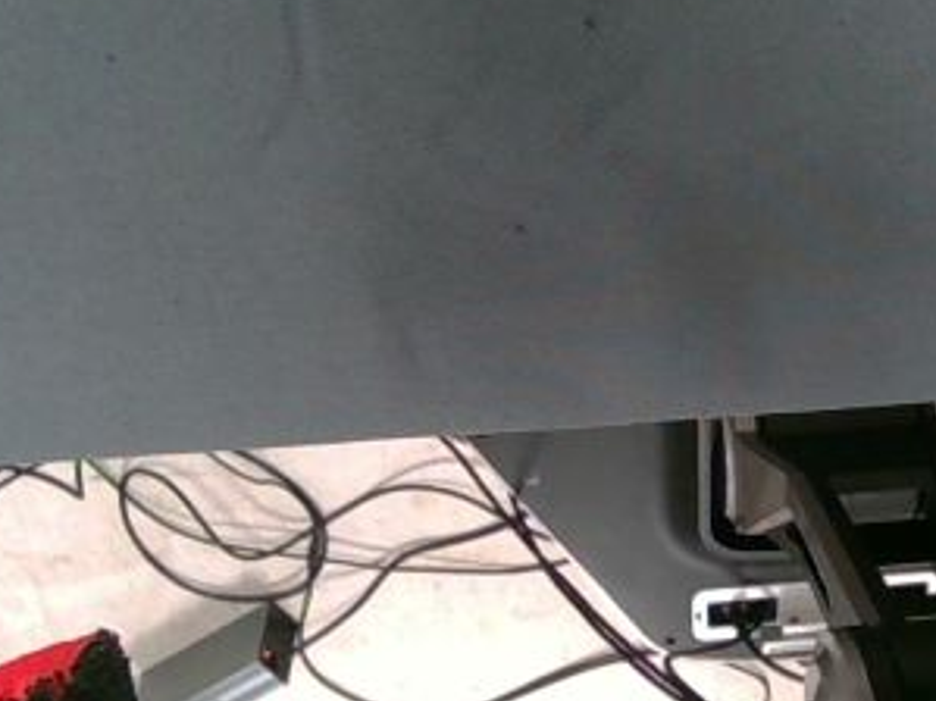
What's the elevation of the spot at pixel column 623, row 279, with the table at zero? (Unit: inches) Around 0 inches
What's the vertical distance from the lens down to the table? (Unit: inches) Around 8 inches
